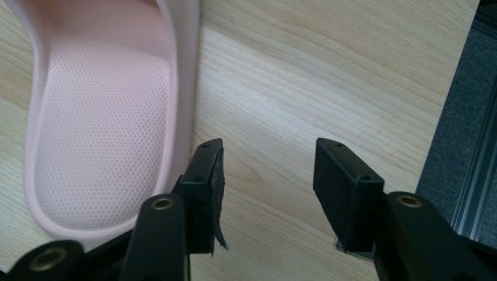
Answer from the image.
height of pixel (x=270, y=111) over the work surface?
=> 0 cm
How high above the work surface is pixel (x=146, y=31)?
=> 2 cm
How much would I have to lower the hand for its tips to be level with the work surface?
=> 6 cm
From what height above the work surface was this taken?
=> 17 cm
